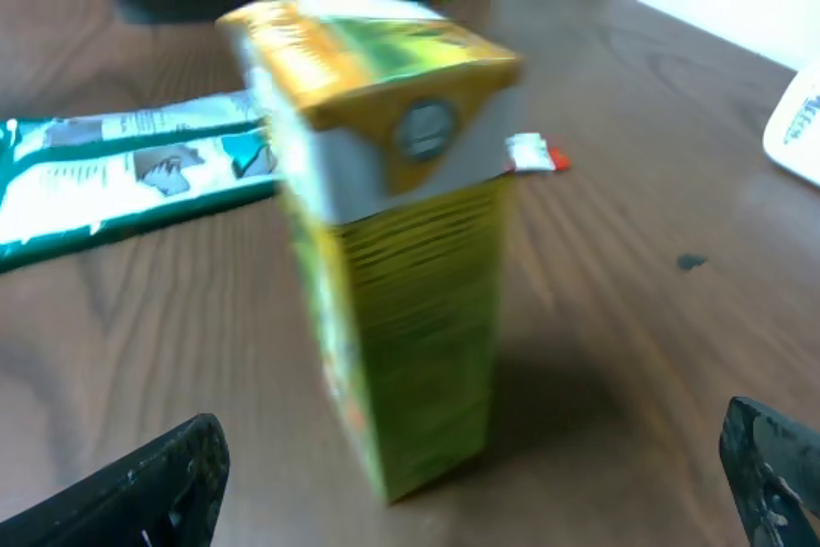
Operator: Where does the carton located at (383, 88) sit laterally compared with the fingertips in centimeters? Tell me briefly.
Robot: 1.1 cm to the left, roughly.
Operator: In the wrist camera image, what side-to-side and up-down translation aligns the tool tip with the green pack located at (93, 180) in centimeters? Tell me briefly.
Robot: Correction is 19.9 cm to the left and 0.7 cm up.
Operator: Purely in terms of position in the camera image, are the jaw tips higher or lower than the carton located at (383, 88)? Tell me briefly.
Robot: The jaw tips are lower in the camera image.
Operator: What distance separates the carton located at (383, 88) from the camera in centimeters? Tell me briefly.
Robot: 7.1 cm, roughly.
